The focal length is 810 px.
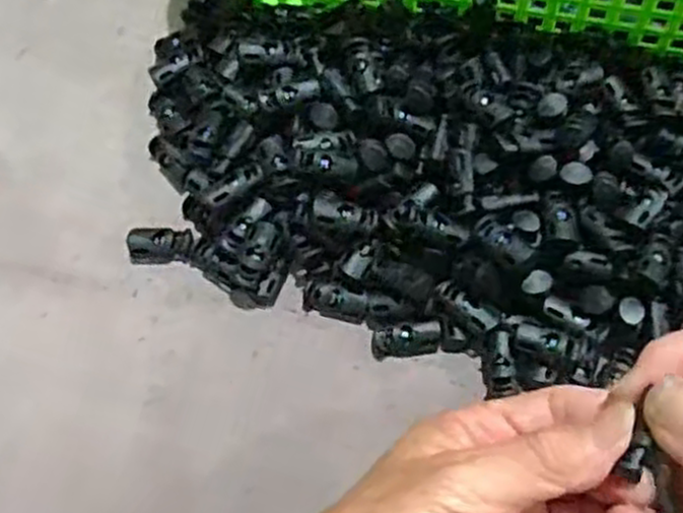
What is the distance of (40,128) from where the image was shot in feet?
1.321

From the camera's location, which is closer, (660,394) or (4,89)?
(660,394)

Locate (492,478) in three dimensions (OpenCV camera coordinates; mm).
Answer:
(43, 63, 228)

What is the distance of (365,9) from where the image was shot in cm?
38.4

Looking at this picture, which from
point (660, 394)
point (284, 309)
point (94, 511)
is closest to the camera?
point (660, 394)

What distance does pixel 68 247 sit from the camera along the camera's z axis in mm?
366

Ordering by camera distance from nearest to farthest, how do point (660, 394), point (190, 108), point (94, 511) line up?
1. point (660, 394)
2. point (94, 511)
3. point (190, 108)

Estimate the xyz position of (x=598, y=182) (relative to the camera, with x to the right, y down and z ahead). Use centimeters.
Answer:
(10.4, -3.0, 32.5)

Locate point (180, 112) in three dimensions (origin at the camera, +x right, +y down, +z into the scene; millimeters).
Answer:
(-75, -68, 386)

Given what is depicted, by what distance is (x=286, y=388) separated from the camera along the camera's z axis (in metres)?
0.332

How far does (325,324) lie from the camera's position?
34.1 centimetres

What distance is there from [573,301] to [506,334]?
3.0 cm

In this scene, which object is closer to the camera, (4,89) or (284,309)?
(284,309)

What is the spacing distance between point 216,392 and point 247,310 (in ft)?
0.122

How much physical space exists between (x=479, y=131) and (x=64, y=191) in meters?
0.192

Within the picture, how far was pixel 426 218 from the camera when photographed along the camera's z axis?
1.045 feet

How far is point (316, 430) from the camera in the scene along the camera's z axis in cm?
32.5

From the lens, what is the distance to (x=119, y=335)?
1.133 ft

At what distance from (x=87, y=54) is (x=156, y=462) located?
21.7 cm

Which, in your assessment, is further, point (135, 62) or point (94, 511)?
point (135, 62)

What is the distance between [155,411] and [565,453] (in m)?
0.170

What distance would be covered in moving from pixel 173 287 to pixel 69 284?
0.045 meters

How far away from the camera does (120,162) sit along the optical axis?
387mm
